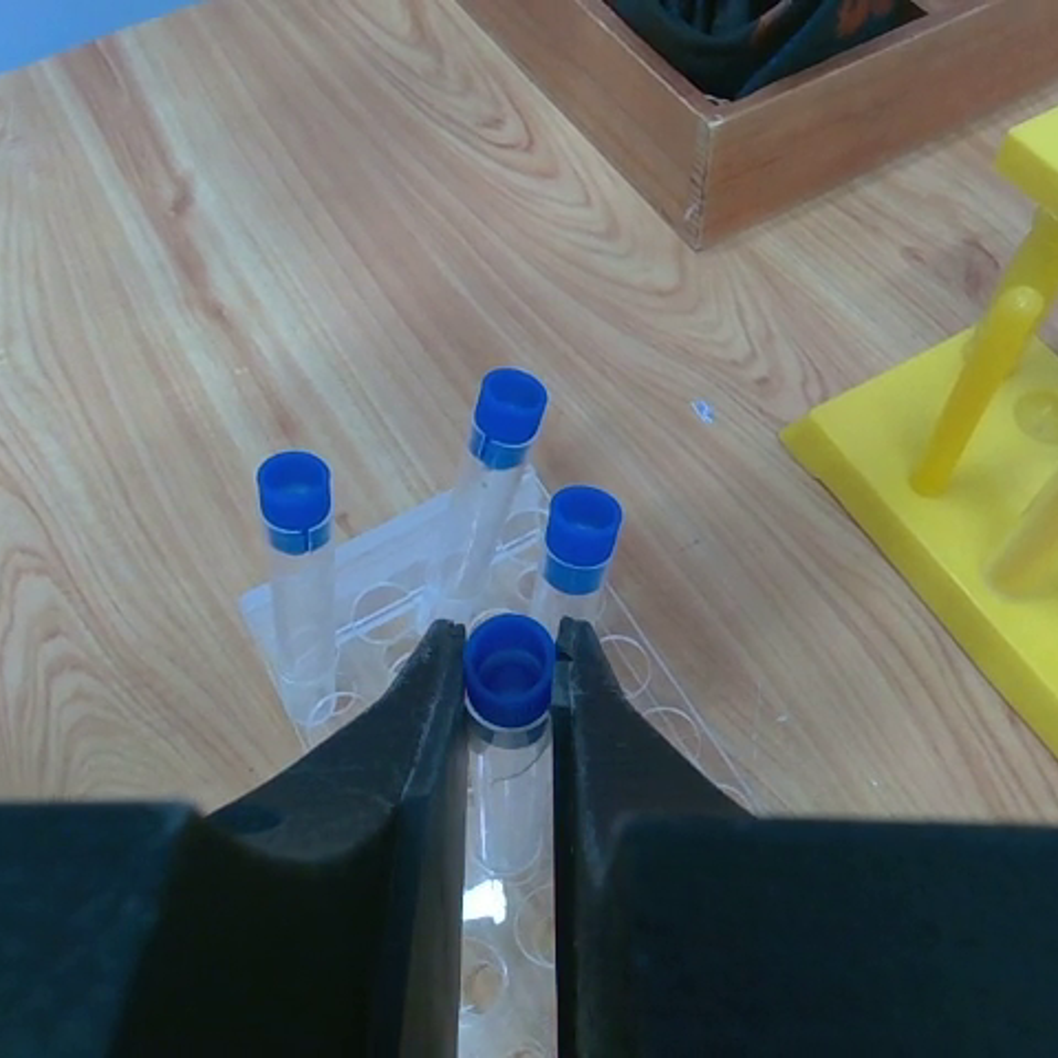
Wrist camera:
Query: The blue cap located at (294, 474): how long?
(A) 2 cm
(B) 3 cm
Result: A
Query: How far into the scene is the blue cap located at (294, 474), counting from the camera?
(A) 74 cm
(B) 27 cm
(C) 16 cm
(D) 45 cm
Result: C
